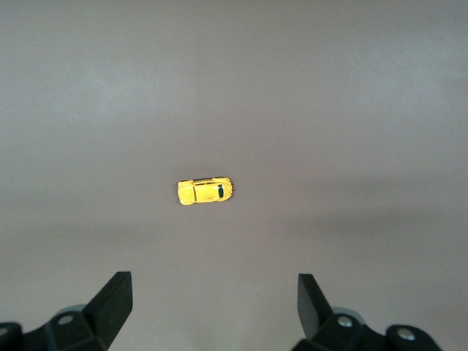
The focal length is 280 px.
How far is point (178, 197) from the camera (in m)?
0.572
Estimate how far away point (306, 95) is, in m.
0.523
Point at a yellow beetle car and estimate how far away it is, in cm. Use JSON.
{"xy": [210, 189], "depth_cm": 53.1}
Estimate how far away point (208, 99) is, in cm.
53.2
